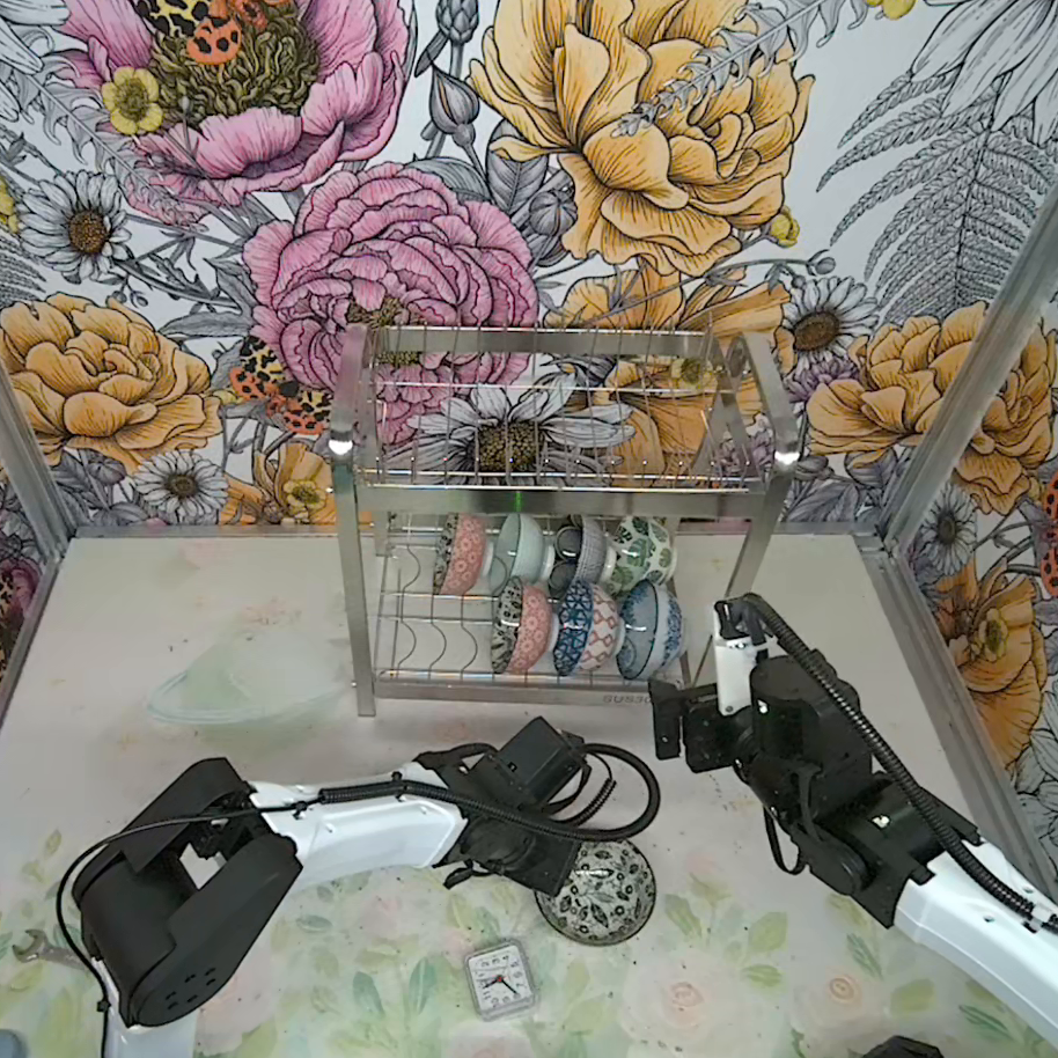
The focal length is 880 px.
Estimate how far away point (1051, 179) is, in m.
0.913
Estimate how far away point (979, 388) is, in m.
1.073
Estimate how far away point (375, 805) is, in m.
0.585
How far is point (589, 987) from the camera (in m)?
0.845
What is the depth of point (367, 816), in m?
0.573
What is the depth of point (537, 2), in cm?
79.3
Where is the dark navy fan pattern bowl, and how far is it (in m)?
(580, 549), 1.048 m
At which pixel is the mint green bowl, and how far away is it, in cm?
(520, 550), 104.7 cm
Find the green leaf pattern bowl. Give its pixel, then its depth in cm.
(637, 550), 113.7 cm
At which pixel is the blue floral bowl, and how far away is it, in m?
(653, 627), 0.973 m
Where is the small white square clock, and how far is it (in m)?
(502, 981), 0.827 m
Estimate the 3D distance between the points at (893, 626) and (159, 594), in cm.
95.6
